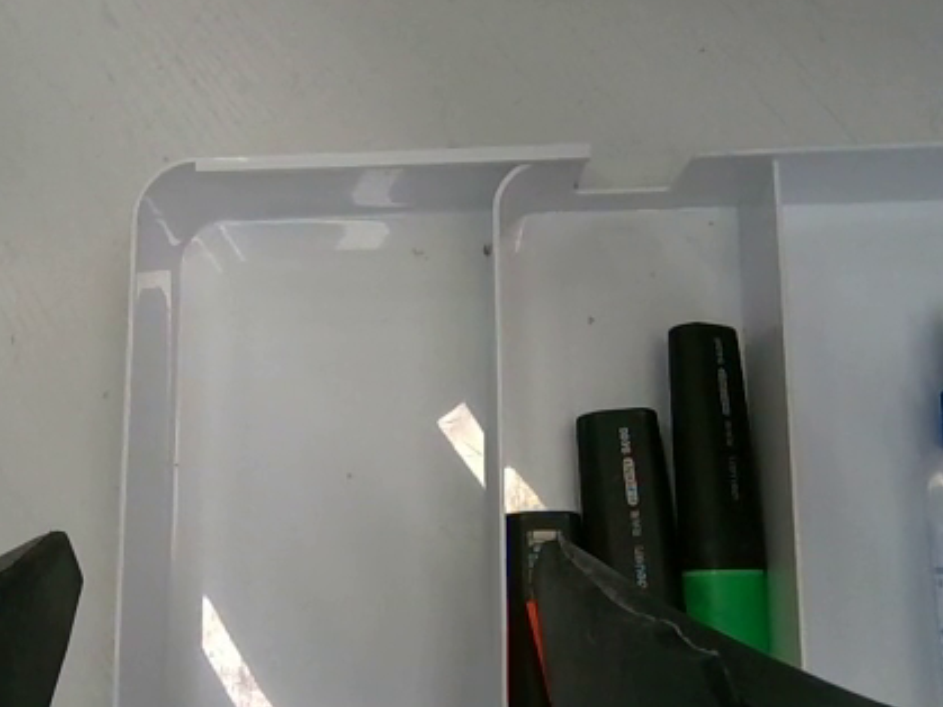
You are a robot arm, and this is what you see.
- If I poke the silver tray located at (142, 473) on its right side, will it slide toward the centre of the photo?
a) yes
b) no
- b) no
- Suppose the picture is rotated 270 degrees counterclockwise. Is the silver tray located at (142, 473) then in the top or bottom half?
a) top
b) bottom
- a) top
